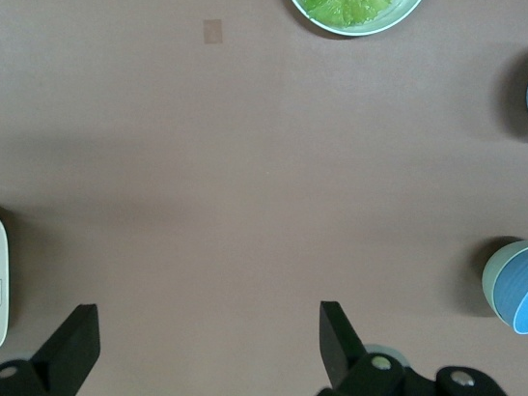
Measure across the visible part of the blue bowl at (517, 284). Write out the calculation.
Physical span ≈ 9.9 cm
Edge pixels: (516, 256), (516, 332)
Span in pixels = 332 - 256 = 76 px
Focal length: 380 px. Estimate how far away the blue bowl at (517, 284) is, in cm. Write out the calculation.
Distance = focal length × physical span / span in pixels = 380 × 9.9 / 76 = 49.5 cm
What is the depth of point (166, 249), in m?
0.541
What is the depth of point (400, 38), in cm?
49.4
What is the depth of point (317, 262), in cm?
55.4
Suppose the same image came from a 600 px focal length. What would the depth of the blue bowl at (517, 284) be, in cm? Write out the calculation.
Distance = focal length × physical span / span in pixels = 600 × 9.9 / 76 = 78.2 cm
